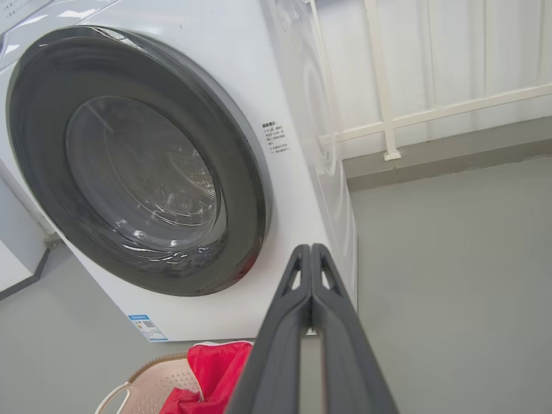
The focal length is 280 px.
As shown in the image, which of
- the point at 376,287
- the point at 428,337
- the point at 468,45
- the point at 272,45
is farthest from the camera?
the point at 468,45

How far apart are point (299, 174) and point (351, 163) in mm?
821

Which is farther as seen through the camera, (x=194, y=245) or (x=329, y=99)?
(x=329, y=99)

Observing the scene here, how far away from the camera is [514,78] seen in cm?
97.7

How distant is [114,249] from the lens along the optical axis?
22.42 inches

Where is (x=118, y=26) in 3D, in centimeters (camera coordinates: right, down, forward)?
(-20.9, -23.9, 37.6)

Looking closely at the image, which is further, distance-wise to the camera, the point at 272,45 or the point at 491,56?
the point at 491,56

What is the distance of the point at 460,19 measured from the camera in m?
0.923

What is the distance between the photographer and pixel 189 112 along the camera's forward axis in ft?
1.219

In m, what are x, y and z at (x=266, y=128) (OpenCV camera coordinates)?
(-0.015, -0.110, 0.395)

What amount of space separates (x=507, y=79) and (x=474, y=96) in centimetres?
12.8

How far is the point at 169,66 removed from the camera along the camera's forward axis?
13.39 inches

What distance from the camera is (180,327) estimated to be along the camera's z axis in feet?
2.281

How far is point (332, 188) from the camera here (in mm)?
564

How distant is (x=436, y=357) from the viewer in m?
0.476

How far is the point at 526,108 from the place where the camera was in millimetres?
1045

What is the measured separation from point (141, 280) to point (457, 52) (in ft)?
4.105

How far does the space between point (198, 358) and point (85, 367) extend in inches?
20.74

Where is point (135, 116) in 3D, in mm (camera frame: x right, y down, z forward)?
(-231, -149, 473)

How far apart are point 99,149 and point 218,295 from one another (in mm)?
363

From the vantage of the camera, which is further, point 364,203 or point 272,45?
point 364,203

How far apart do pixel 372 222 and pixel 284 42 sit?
682 millimetres

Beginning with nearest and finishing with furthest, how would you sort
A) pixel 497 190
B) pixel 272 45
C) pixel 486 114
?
pixel 272 45
pixel 497 190
pixel 486 114
